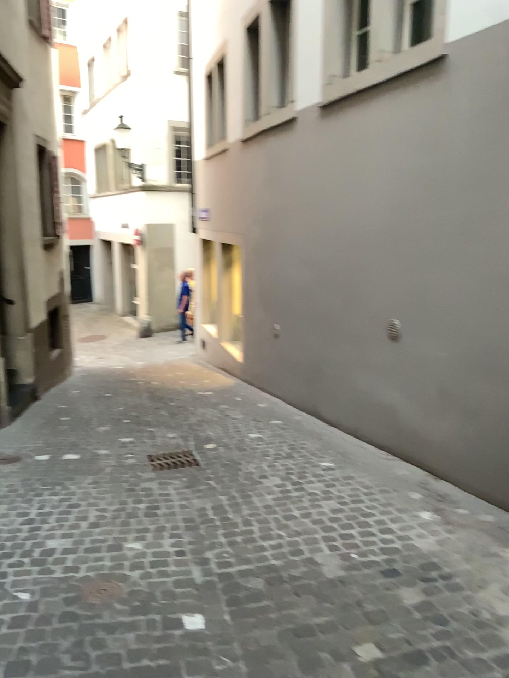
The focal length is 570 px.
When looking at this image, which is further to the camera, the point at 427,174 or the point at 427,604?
the point at 427,174

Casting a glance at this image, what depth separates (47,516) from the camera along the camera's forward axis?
11.0 feet

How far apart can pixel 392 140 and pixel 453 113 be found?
2.21 feet

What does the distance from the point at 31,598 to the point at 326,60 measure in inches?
182

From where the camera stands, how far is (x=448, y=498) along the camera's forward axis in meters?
3.49

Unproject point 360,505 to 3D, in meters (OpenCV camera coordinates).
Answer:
(0.64, 1.05, 3.41)

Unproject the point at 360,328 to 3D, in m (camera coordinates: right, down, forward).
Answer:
(0.90, -0.03, 4.75)

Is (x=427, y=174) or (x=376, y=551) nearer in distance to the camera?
(x=376, y=551)

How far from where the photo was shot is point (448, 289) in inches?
143

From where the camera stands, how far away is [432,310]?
12.5 ft

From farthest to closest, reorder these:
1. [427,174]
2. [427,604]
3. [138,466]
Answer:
[138,466], [427,174], [427,604]

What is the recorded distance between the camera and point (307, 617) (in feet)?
7.62

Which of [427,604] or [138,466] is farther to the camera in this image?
[138,466]

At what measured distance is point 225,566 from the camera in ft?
9.02

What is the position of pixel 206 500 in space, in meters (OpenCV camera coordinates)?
(-0.29, 1.07, 3.59)

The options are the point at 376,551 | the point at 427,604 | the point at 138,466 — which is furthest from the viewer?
the point at 138,466

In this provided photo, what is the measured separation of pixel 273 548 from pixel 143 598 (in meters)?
0.74

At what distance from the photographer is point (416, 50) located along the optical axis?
378cm

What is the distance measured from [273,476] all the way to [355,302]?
66.0 inches

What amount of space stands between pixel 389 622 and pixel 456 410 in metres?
1.71

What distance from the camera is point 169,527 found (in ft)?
10.5

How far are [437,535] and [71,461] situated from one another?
2.75 m

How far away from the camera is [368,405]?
15.4ft
